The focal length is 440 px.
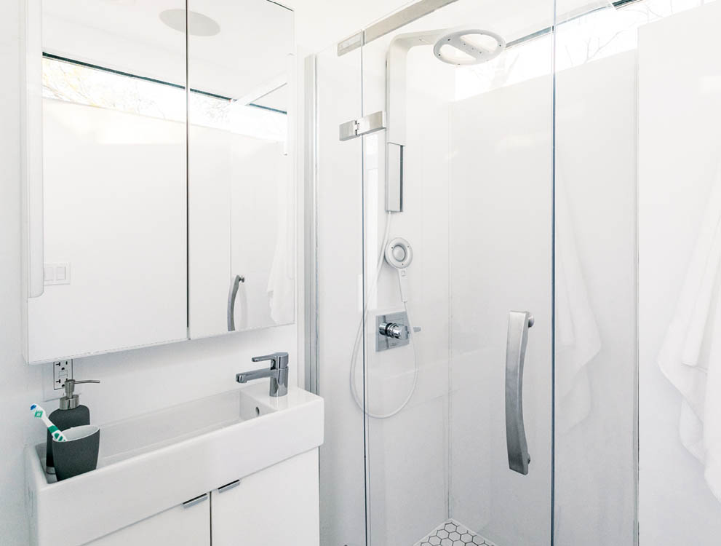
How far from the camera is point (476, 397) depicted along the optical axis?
1.26 metres

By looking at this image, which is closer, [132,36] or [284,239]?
[132,36]

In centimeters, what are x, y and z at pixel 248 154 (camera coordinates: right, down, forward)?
(-36, -38, 142)

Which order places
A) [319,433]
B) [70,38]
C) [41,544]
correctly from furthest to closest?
[319,433]
[70,38]
[41,544]

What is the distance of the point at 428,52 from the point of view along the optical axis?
1.28m

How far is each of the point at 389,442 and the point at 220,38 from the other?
1.41 metres

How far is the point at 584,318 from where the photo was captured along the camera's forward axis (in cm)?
110

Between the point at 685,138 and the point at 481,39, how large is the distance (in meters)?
0.66

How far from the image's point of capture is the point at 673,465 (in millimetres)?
1302

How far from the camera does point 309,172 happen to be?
1606mm

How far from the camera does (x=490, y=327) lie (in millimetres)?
1214

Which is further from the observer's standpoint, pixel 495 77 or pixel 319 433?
pixel 319 433

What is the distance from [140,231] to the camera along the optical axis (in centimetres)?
121

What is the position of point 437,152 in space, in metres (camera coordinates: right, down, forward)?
(0.23, -0.36, 1.29)

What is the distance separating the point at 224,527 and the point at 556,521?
0.87 m

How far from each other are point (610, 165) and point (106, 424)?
1.48 m

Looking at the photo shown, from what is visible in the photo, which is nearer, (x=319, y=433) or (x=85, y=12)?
(x=85, y=12)

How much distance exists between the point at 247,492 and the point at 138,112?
1.08m

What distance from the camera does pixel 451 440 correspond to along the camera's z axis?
1330 mm

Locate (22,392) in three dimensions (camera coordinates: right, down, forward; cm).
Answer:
(-85, 30, 110)

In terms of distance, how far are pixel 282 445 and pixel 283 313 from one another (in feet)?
1.43

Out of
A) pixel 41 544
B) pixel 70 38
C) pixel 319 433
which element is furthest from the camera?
pixel 319 433

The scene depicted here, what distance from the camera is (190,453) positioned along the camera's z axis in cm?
107
